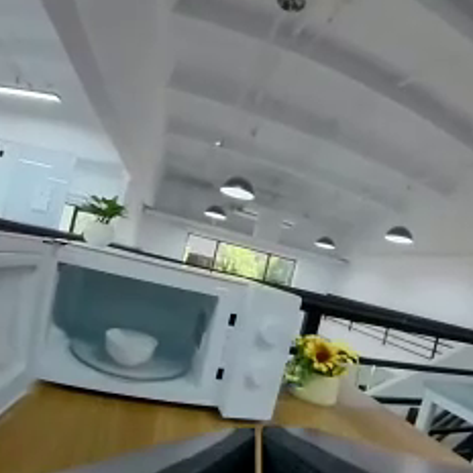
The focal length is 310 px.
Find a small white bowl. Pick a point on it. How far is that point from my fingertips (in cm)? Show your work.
Where the fingertips would meet: pixel (277, 422), depth: about 11.0 cm
Small white bowl: pixel (131, 347), depth: about 54.0 cm
Forward = object depth - fingertip depth = 54.0 - 11.0 = 43.0 cm
Right of the fingertips: about -23.9 cm
Down from the fingertips: about 7.0 cm
Distance = sqrt(forward^2 + right^2 + down^2) = sqrt(43.0^2 + (-23.9)^2 + 7.0^2) = 49.7 cm
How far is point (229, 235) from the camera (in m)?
5.91
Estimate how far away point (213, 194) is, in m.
5.95
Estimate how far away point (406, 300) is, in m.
5.79
